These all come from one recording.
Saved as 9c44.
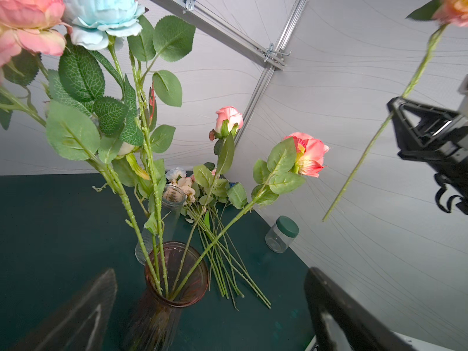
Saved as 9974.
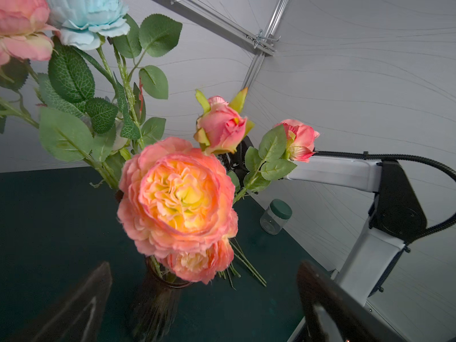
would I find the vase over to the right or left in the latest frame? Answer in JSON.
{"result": "left"}

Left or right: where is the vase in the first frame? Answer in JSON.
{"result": "left"}

